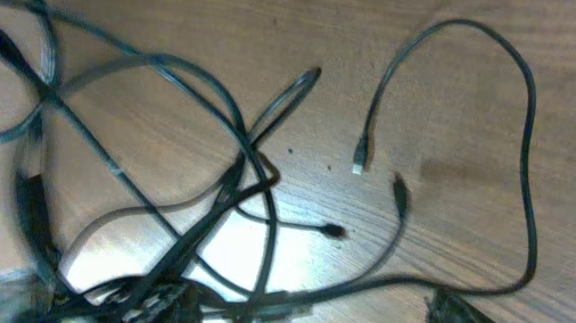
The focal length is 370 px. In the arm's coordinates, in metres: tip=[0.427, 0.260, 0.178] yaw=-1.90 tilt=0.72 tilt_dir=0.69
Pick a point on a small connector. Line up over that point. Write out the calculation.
Small connector: at (361, 151)
Where the gripper would land: (487, 206)
Gap right in the image ≈ -0.095 m
Gap up in the image ≈ 0.034 m
Image right, in the arm's axes = (cos(yaw), sin(yaw)) = (cos(-1.90), sin(-1.90)) = (-0.323, -0.946)
Image up, in the arm's axes = (-sin(yaw), cos(yaw)) = (0.946, -0.323)
Move = gap right · image right + gap up · image up = -0.095 · (-0.323, -0.946) + 0.034 · (0.946, -0.323) = (0.063, 0.079) m
New position = tip + move = (0.427, 0.260) + (0.063, 0.079) = (0.490, 0.339) m
Length of the move = √(0.063² + 0.079²) = 0.101 m
Already lined up (within 0.02 m)? 0.101 ≥ 0.02, so no
